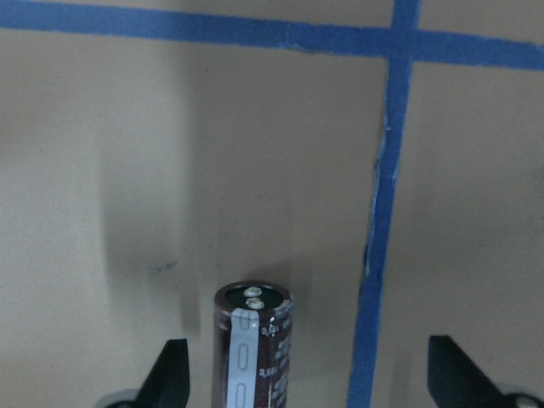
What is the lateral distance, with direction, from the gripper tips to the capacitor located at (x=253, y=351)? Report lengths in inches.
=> left by 0.8 in
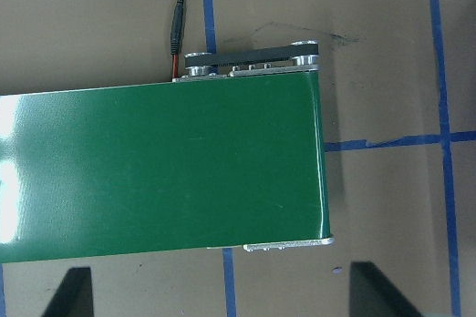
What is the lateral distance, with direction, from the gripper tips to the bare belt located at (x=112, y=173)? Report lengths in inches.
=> left by 3.1 in
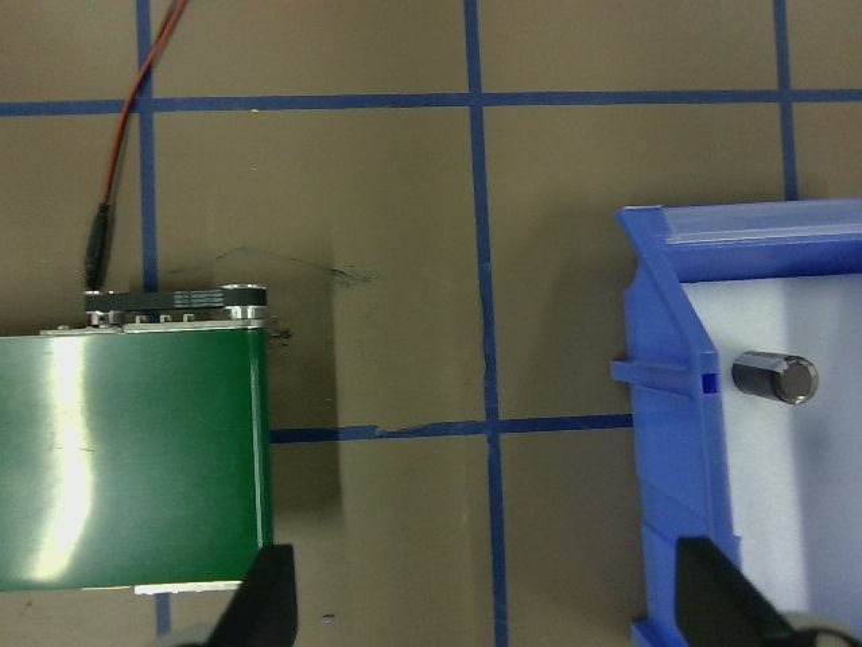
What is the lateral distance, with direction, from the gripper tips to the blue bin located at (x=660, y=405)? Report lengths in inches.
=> right by 5.2 in
